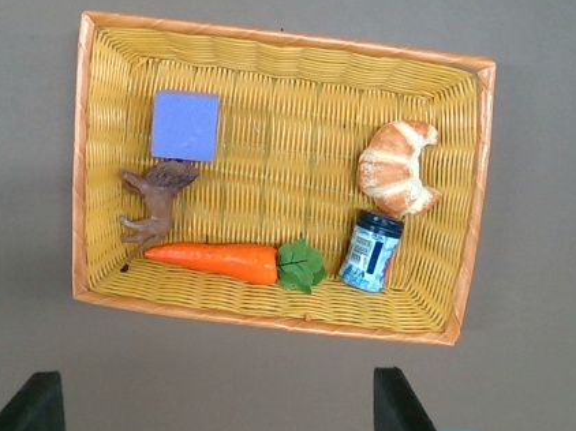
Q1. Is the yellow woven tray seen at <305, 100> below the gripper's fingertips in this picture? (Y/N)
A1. N

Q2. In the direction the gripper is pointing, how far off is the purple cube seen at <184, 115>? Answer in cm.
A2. 34.4

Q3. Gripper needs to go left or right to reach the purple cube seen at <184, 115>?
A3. left

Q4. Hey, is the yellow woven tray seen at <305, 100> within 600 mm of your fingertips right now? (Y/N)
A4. Y

